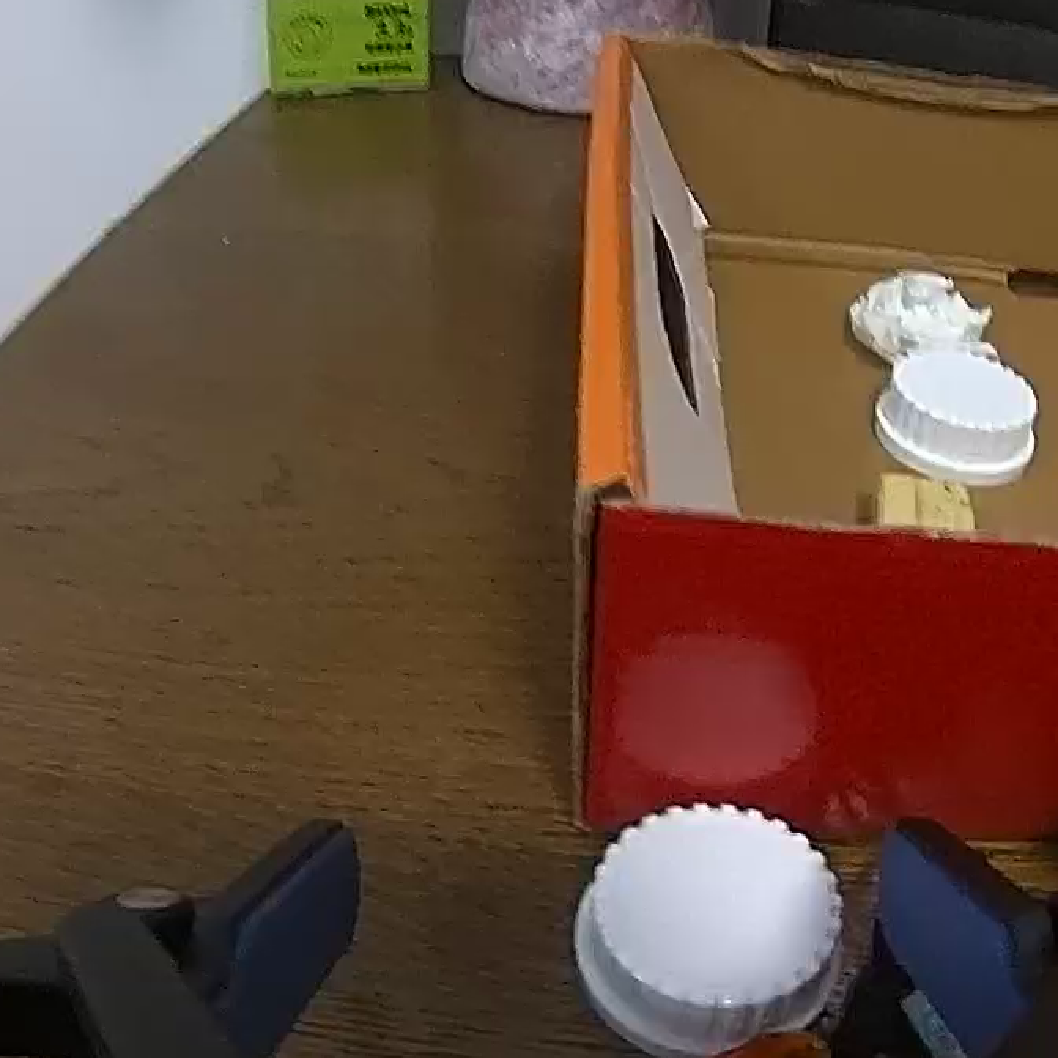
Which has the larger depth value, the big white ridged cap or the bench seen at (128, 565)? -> The bench
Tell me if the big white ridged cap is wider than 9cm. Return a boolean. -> False
